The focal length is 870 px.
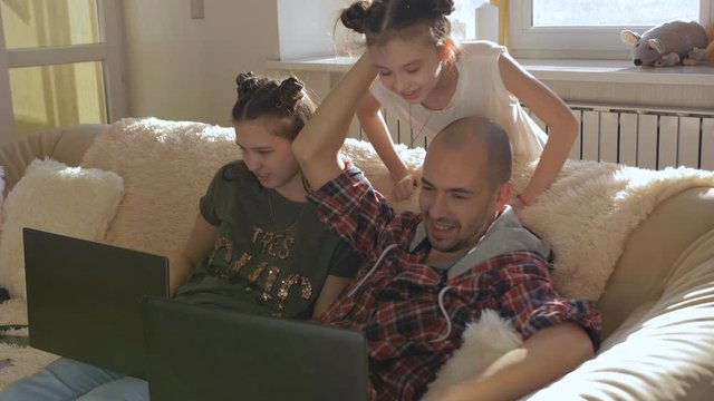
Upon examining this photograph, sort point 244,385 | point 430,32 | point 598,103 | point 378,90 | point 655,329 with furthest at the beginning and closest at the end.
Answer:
1. point 598,103
2. point 378,90
3. point 430,32
4. point 655,329
5. point 244,385

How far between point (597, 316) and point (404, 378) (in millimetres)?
364

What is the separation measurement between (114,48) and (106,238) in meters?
1.37

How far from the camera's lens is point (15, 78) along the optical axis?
3.33 meters

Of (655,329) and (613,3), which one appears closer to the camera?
(655,329)

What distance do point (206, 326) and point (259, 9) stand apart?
2.21 meters

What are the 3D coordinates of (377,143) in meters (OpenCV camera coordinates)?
(0.05, -0.14, 2.11)

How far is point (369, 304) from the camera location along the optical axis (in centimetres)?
172

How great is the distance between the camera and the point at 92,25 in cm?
355

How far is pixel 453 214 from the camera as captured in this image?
63.1 inches

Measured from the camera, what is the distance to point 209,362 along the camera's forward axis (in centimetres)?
116

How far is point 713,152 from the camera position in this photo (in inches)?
95.4

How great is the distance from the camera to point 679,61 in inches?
102

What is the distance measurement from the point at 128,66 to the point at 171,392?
8.91 feet

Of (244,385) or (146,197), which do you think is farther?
(146,197)

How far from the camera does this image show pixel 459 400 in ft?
4.18

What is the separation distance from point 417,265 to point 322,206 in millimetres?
273

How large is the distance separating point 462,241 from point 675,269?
406 mm

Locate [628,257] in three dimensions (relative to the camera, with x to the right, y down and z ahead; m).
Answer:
(0.53, 0.11, 1.70)

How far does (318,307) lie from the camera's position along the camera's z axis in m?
1.86

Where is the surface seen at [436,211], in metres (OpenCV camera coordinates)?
(0.15, 0.02, 1.61)

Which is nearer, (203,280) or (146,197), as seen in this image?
(203,280)

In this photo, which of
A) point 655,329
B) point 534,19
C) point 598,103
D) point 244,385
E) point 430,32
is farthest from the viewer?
point 534,19
